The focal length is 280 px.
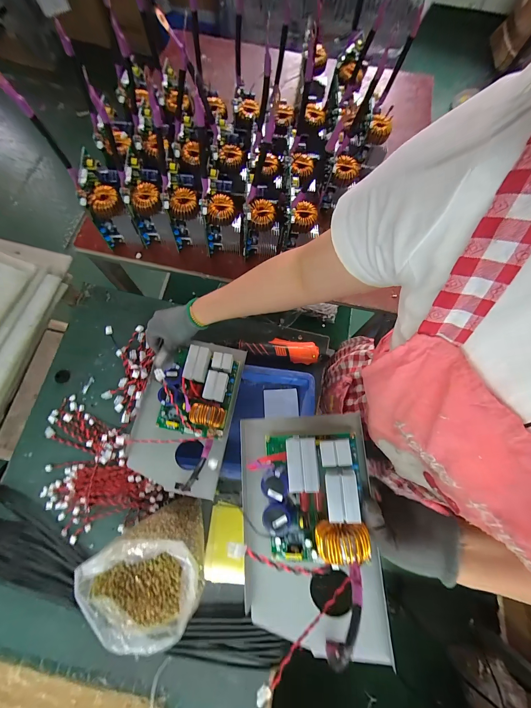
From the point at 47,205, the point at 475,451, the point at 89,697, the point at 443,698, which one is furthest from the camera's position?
the point at 47,205

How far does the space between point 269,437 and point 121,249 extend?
53.3 cm

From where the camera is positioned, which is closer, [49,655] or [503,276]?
[503,276]

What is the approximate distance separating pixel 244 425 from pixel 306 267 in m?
0.237

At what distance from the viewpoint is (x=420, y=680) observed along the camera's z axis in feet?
3.354

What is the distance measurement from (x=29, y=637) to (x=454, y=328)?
0.814 metres

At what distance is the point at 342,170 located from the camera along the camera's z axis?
1.838 feet

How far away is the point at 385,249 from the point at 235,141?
1.914ft

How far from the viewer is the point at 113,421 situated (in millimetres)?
593

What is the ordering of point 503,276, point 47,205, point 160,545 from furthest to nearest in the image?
point 47,205
point 160,545
point 503,276

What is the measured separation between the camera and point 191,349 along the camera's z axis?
1.535 feet

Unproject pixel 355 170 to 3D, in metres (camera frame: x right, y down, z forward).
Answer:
(0.185, -0.378, 0.567)

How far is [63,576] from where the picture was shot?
0.509 m

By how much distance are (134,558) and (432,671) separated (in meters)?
1.366

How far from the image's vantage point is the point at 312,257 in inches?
13.50

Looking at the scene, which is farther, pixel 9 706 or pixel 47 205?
pixel 47 205

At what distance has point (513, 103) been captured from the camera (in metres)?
0.132

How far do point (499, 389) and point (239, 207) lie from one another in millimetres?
677

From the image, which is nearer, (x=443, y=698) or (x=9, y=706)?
(x=9, y=706)

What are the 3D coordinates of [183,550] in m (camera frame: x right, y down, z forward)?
(-0.127, 0.307, 0.430)

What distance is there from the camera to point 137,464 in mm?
493

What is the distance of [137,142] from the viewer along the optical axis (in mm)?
528

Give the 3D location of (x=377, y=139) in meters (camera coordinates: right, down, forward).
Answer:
(0.248, -0.475, 0.610)
